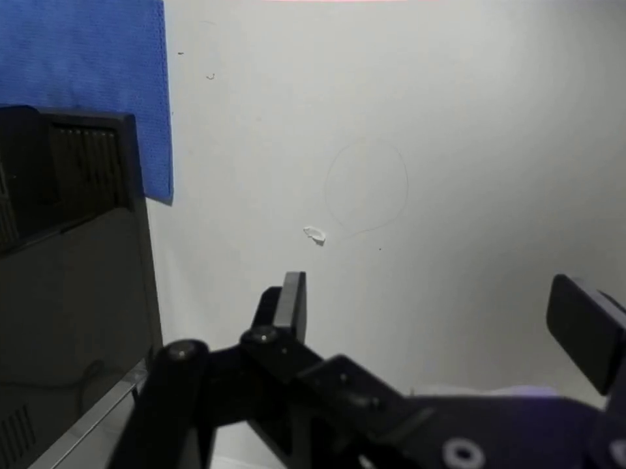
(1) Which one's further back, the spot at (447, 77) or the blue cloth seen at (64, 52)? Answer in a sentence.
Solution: Measured from the camera, the farther of the spot at (447, 77) and the blue cloth seen at (64, 52) is the blue cloth seen at (64, 52).
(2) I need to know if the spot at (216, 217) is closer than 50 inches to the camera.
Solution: yes
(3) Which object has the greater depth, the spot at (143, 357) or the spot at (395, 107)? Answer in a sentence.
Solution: Ranking the spot at (143, 357) and the spot at (395, 107) by depth, the farther comes out as the spot at (143, 357).
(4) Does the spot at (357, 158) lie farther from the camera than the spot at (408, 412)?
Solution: yes
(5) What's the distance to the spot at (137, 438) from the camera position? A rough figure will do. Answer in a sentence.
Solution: The distance from the camera to the spot at (137, 438) is 3 inches.
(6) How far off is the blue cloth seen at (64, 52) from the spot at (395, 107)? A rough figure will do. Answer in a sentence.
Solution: Taking depth into account, the spot at (395, 107) and the blue cloth seen at (64, 52) are 14 inches apart.
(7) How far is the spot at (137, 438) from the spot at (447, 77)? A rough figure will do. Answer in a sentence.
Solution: The Euclidean distance from the spot at (137, 438) to the spot at (447, 77) measures 15 inches.
